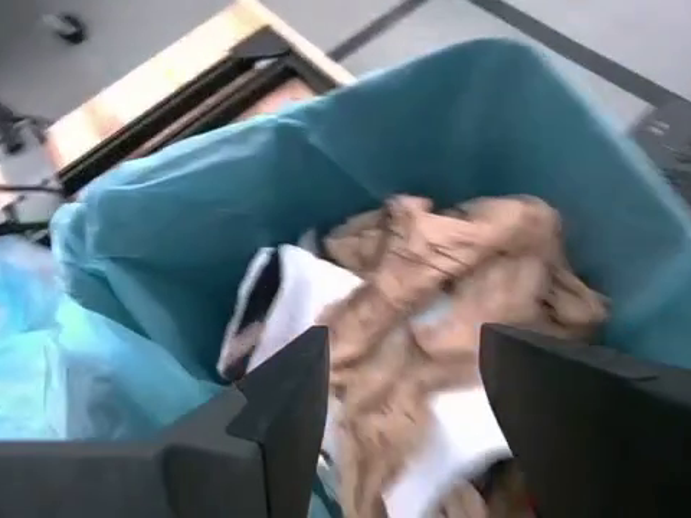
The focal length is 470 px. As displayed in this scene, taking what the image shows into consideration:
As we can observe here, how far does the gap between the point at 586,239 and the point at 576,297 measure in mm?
21

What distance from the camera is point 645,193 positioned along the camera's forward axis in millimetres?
137

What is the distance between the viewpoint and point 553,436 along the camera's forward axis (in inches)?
2.93

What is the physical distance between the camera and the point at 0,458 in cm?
3.6

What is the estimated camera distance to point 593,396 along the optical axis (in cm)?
6.6

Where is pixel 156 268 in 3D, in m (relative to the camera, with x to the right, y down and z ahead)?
(-0.079, 0.004, 0.198)

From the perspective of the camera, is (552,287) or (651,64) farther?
(651,64)

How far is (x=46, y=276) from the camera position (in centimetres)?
42.8

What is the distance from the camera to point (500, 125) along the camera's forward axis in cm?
18.7

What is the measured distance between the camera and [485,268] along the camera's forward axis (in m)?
0.174

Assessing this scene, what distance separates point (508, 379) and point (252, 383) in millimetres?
50

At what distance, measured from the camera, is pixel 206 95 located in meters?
0.548

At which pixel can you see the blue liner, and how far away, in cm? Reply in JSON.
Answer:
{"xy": [127, 274], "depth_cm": 18.7}

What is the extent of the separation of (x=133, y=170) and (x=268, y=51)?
1.363 ft

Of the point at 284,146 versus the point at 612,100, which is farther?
the point at 612,100

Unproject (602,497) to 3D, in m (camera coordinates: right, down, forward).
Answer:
(0.035, 0.033, 0.062)

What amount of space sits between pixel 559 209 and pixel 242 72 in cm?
47.2

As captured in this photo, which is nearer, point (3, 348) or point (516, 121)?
point (516, 121)
